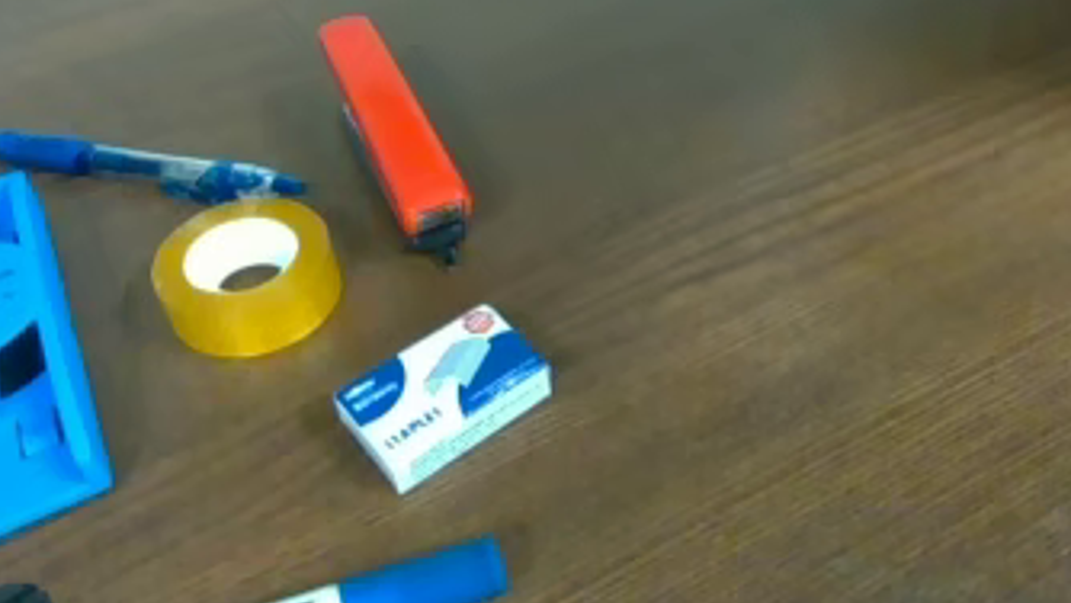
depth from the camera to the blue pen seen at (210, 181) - 36.7 centimeters
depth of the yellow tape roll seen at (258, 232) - 33.1 centimeters
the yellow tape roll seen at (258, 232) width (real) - 5.2 centimeters
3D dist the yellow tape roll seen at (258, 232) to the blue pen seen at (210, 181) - 5.0 centimeters
